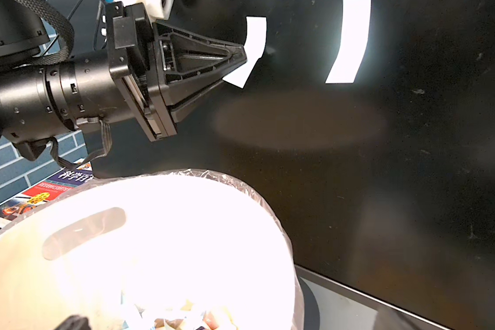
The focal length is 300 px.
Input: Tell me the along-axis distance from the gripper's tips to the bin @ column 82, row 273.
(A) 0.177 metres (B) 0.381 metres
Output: (A)
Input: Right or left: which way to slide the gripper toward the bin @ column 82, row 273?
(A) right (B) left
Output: (B)
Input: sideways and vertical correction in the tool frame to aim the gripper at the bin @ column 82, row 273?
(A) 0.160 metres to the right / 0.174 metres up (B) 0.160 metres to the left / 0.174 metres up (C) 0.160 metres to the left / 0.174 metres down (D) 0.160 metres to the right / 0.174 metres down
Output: (C)
